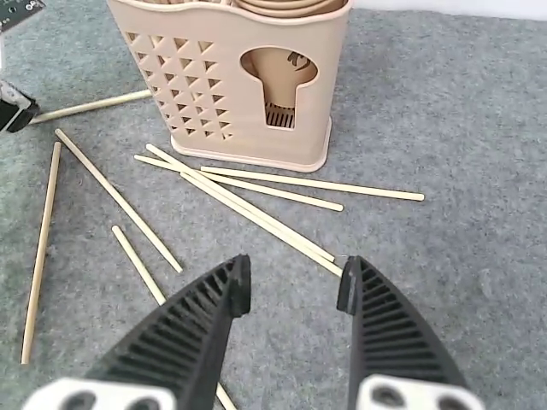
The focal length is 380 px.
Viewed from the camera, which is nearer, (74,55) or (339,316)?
(339,316)

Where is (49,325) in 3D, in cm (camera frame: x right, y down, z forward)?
(-17.2, 8.9, 28.6)

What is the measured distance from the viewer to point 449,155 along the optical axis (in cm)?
35.1

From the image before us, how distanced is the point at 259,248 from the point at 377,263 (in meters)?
0.095

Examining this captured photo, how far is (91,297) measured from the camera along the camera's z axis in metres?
0.295

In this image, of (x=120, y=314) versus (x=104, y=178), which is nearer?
(x=120, y=314)

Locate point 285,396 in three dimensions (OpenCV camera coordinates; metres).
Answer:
(0.003, 0.131, 0.264)

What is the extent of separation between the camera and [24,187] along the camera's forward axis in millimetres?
339

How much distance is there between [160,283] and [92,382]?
23.7 cm

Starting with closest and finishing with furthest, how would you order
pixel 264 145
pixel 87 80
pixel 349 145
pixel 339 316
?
1. pixel 339 316
2. pixel 264 145
3. pixel 349 145
4. pixel 87 80

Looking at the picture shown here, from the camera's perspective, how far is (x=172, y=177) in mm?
344

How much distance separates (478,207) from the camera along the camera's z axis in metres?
0.327

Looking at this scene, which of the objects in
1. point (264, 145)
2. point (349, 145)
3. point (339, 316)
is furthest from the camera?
point (349, 145)

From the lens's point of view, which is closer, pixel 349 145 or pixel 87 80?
pixel 349 145

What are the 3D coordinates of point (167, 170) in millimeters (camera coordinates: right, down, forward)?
(-103, -32, 346)

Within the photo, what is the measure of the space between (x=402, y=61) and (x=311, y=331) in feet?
0.959

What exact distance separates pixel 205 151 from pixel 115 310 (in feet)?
0.495

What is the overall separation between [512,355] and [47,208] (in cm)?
38.0

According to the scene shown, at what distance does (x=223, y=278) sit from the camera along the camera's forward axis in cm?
12.0

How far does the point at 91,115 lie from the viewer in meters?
0.376

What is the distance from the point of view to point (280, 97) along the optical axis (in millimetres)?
275

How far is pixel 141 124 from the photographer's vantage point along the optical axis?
37.1 centimetres

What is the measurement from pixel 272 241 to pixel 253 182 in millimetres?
58
